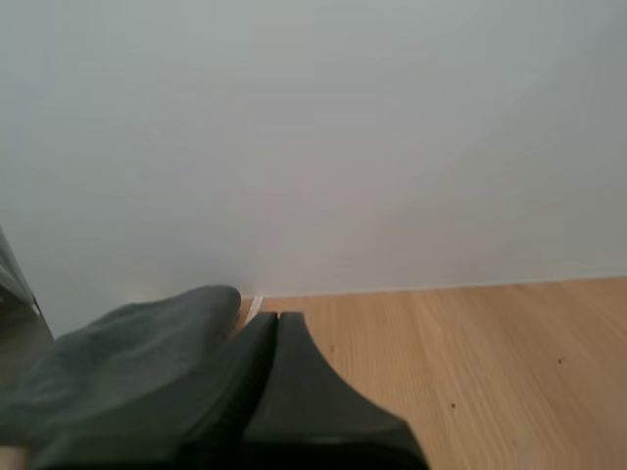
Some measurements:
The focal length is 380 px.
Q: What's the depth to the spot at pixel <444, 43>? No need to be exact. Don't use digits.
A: Thirty-eight centimetres.
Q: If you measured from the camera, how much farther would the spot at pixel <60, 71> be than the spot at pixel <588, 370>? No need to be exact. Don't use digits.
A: Fourteen centimetres.
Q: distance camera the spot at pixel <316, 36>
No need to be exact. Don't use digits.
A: Thirty-nine centimetres.
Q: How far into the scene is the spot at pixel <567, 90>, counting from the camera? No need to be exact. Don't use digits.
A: Thirty-nine centimetres.
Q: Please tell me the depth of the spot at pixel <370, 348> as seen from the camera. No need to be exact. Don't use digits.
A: Thirty-three centimetres.
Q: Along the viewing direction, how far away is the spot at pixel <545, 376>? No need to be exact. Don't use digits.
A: Twenty-eight centimetres.
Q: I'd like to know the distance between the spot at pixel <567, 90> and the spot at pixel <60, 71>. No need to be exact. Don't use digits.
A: Fifty-five centimetres.
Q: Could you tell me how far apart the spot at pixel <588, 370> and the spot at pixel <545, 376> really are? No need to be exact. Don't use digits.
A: Three centimetres.
